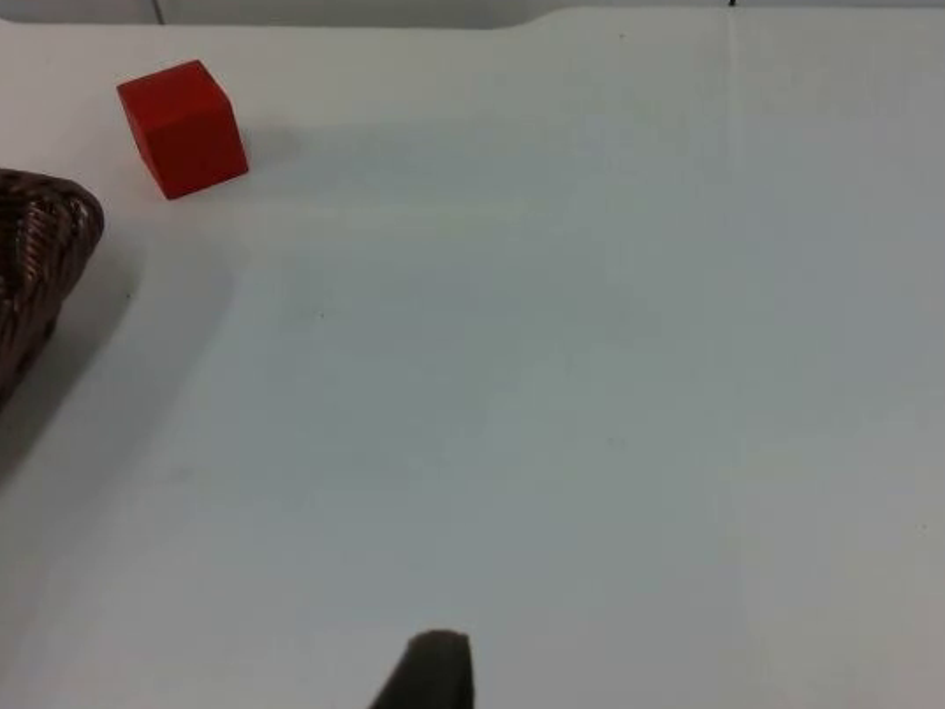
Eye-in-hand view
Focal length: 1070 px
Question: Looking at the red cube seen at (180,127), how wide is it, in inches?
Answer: 2.2

